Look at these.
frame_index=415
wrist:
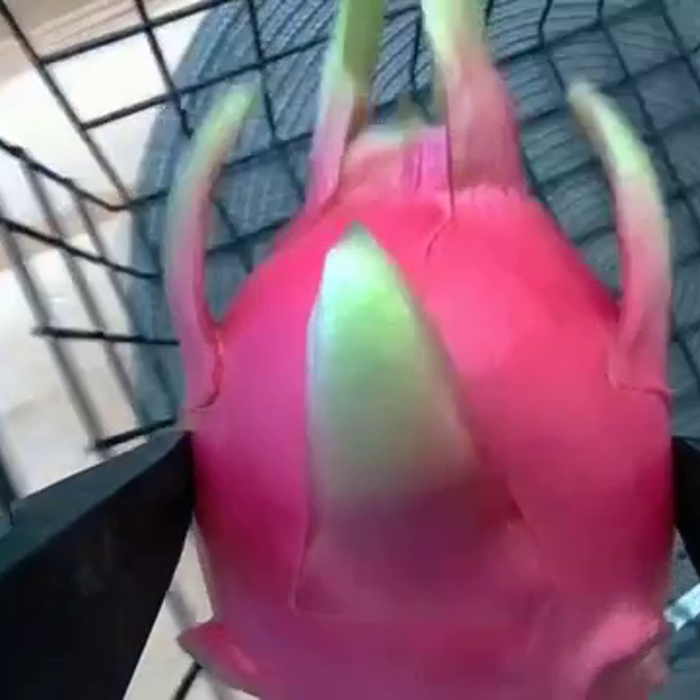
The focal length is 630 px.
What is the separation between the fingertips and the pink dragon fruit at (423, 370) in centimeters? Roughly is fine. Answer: 4
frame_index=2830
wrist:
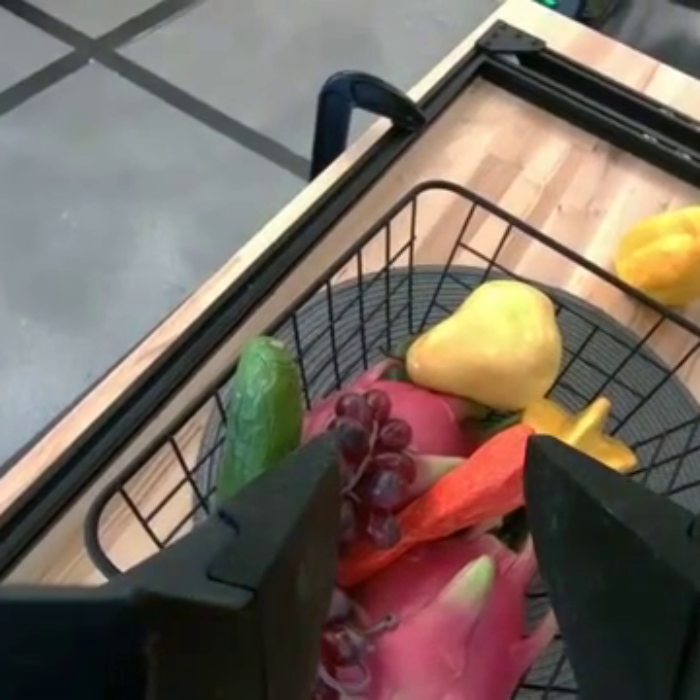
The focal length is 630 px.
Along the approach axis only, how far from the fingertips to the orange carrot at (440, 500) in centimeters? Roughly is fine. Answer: 17
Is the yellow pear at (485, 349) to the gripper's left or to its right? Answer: right
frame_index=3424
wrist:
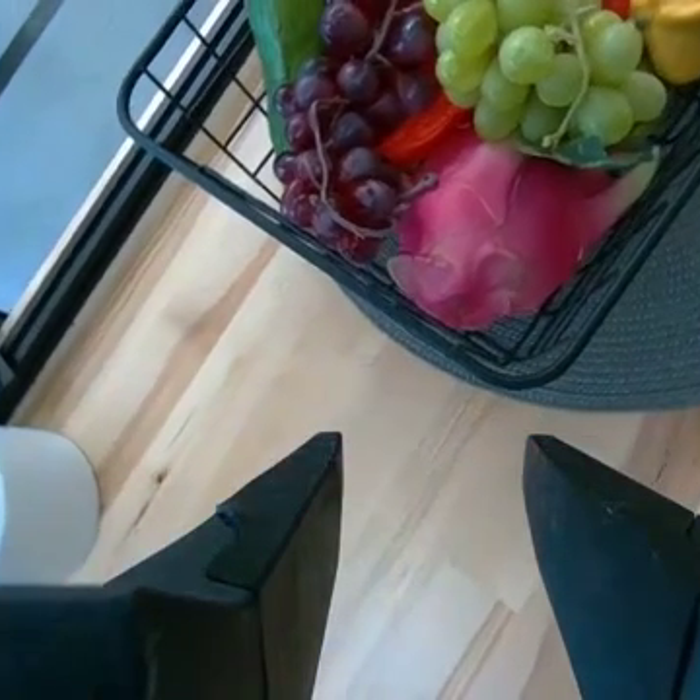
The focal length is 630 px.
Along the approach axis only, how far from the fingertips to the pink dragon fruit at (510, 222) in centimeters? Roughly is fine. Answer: 17
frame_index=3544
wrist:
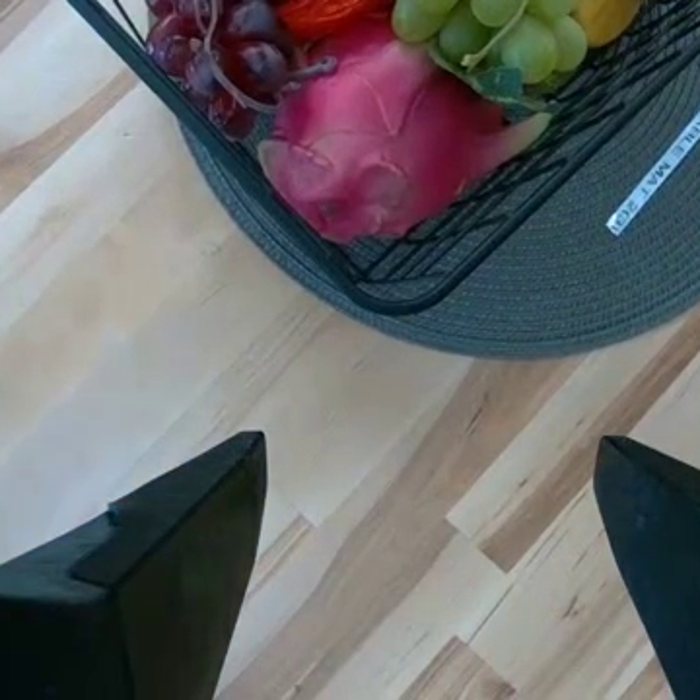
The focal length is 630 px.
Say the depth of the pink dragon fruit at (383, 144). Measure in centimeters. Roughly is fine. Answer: 24
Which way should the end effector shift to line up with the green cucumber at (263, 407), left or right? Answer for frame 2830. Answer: left
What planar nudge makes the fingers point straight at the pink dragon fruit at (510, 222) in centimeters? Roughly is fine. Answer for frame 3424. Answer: 4 right, then 2 up
